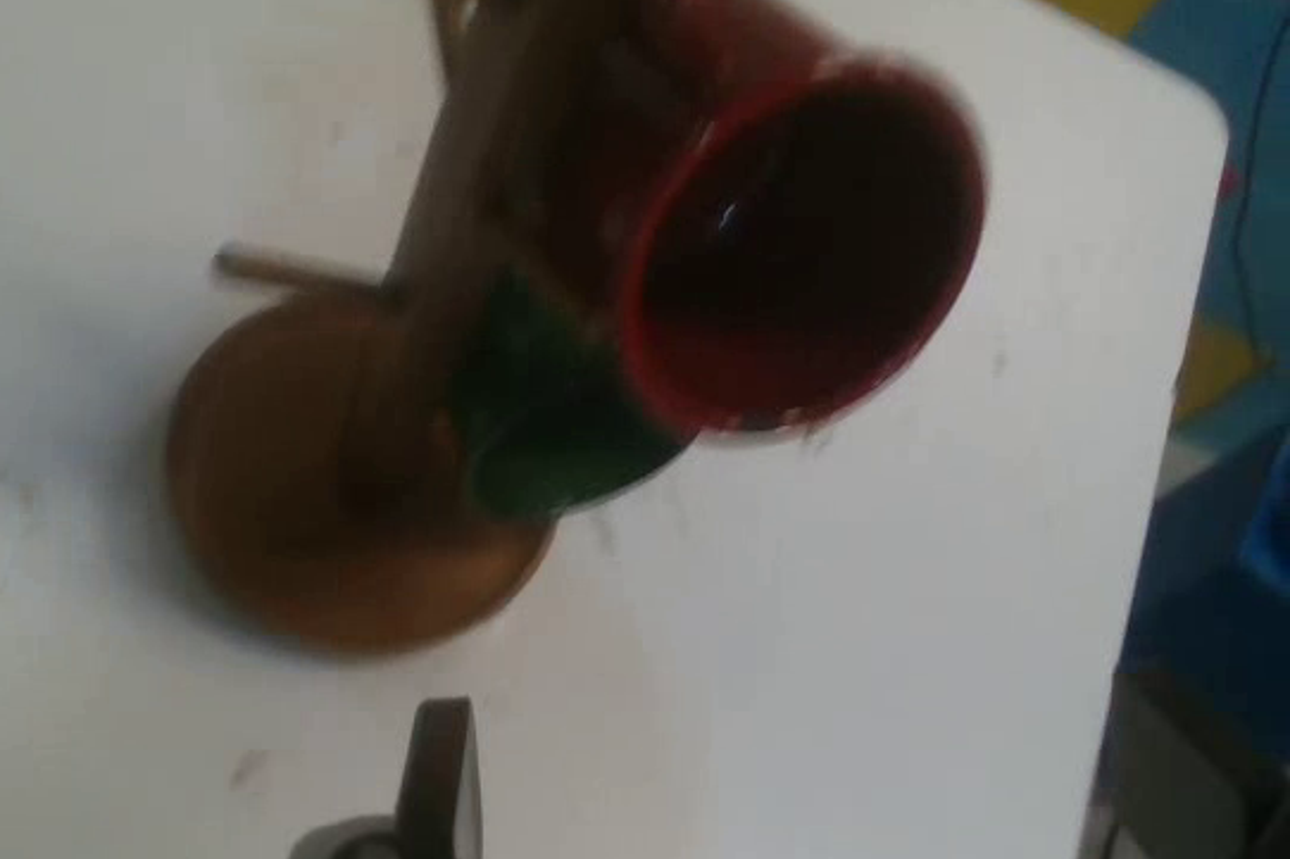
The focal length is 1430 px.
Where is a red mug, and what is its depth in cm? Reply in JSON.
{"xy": [762, 186], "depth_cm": 42.3}
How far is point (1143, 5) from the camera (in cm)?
104.8
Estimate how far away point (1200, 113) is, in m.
0.770
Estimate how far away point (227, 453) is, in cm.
53.0
